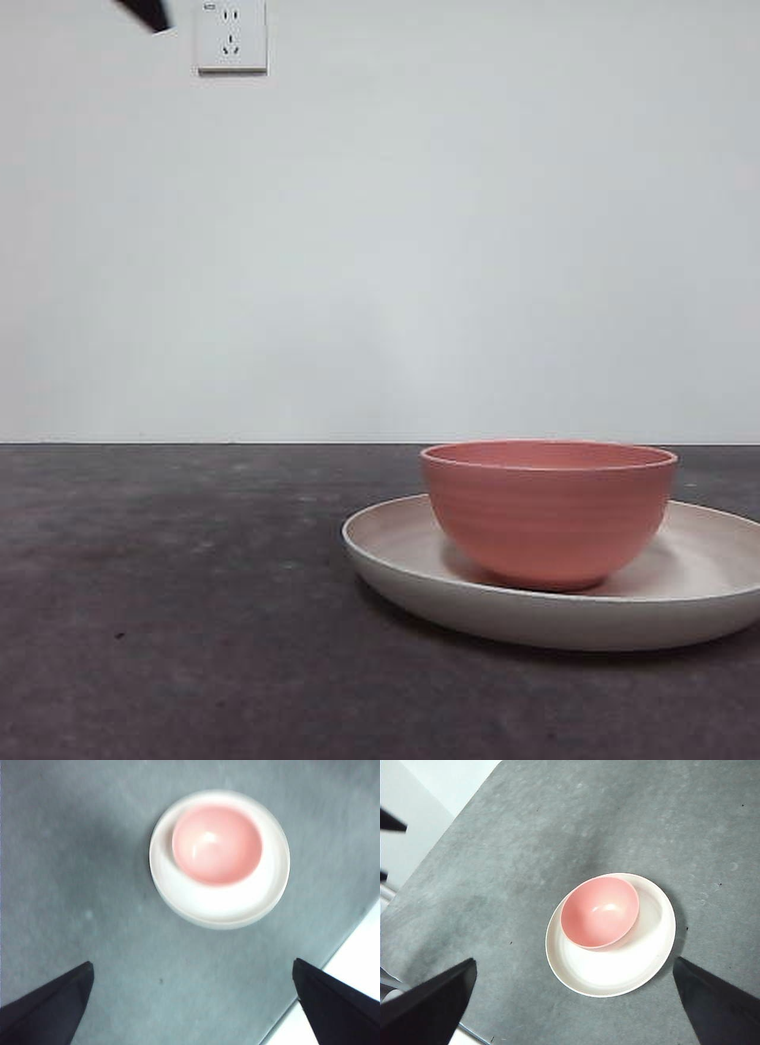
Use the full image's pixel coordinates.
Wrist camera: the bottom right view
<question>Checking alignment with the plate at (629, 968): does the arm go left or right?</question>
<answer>Right.</answer>
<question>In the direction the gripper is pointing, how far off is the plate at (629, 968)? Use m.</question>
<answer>0.210 metres.</answer>
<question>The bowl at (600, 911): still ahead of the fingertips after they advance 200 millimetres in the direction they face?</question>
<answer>Yes.</answer>
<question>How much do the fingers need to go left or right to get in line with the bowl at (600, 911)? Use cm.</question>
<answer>Right: 4.2 centimetres.</answer>
